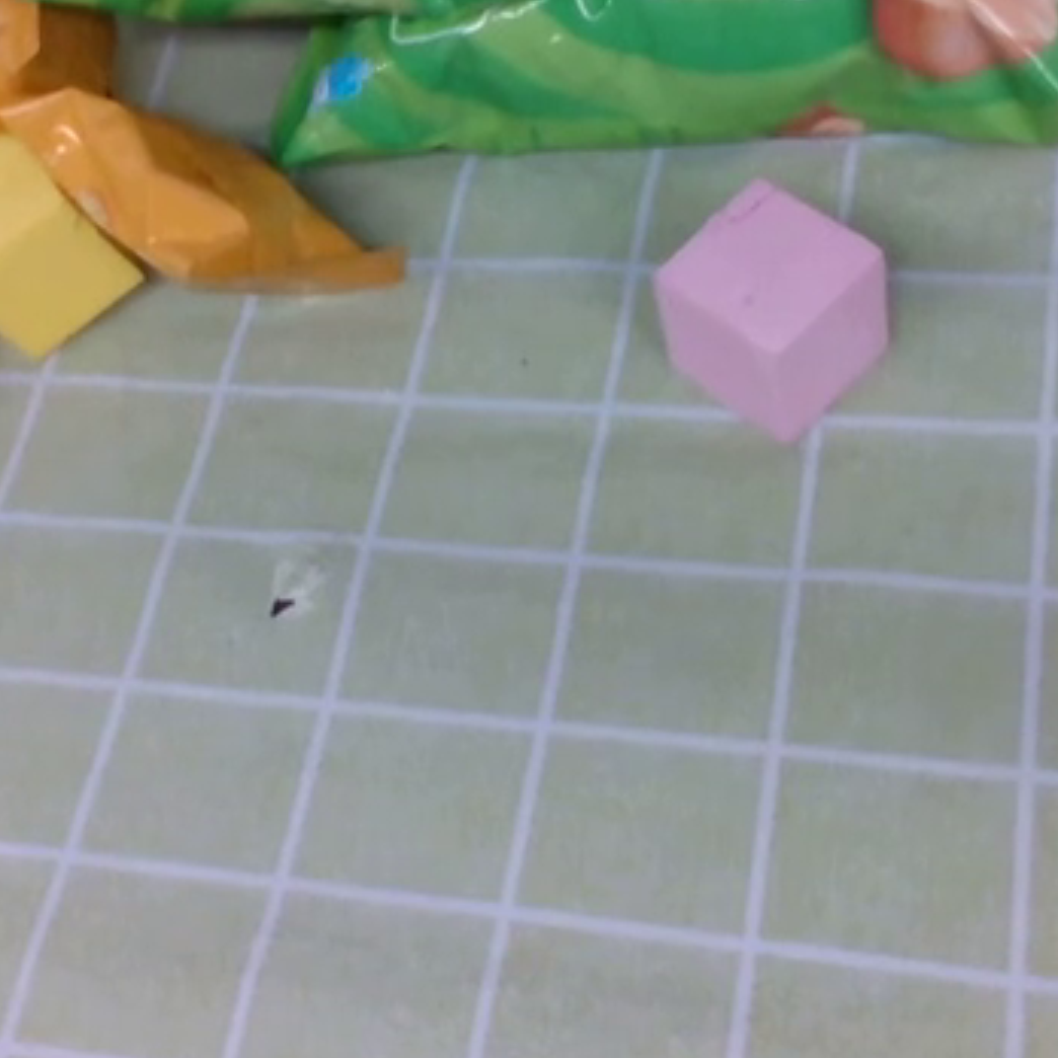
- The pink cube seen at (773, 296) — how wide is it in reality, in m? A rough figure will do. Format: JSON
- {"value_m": 0.05}
